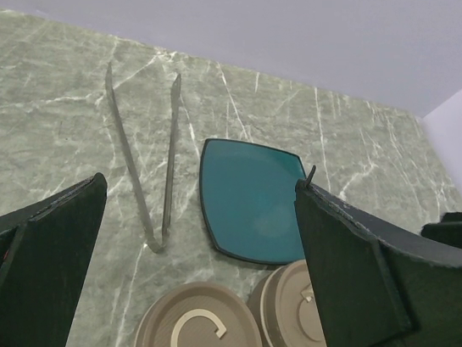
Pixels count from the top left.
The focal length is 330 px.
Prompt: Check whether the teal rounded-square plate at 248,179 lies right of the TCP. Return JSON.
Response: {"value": true}

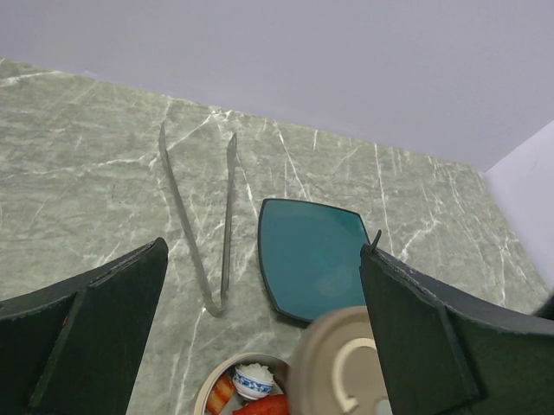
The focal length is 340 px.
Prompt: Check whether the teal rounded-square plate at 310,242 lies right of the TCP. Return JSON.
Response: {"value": true}

